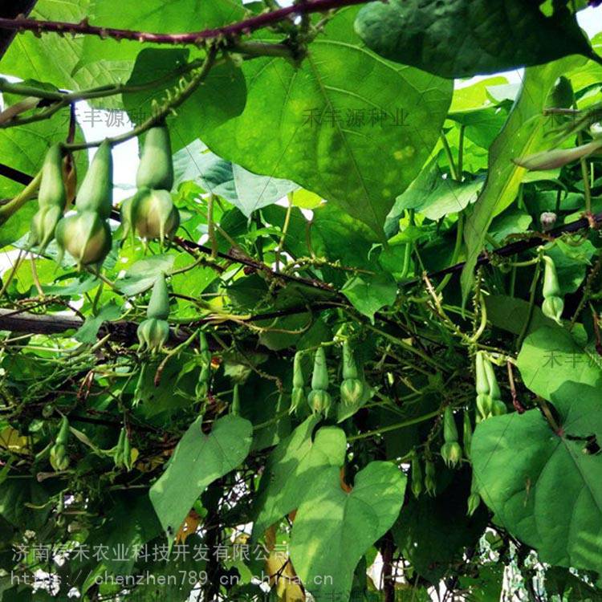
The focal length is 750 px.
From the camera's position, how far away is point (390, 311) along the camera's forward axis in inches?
31.4

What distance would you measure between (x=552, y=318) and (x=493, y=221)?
17 centimetres

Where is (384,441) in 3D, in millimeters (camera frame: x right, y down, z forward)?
(113, 189, 1013)

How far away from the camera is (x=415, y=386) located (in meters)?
0.95

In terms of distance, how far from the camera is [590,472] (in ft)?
2.16

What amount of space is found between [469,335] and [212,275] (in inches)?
12.9

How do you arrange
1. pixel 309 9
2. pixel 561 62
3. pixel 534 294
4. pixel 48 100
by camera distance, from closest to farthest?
pixel 309 9
pixel 48 100
pixel 561 62
pixel 534 294

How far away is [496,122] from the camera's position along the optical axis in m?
0.83

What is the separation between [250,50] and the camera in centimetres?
32

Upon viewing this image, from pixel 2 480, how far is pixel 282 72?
94 cm

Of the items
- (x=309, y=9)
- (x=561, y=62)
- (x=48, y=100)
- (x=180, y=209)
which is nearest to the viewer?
(x=309, y=9)

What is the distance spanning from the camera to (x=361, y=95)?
538mm

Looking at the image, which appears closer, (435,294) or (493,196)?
(493,196)

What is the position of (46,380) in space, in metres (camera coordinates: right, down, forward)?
(-0.34, 0.11, 1.01)

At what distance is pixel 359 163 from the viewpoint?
53 centimetres

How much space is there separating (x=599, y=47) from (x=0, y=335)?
934 millimetres

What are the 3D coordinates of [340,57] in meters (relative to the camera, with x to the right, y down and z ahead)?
(0.03, -0.17, 0.54)

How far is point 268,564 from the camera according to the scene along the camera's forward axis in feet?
4.07

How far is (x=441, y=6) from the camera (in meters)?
0.31

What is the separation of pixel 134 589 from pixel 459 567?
0.51m

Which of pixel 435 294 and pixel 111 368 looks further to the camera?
pixel 111 368

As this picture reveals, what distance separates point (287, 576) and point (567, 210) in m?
0.70

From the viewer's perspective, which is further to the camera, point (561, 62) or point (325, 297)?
point (325, 297)
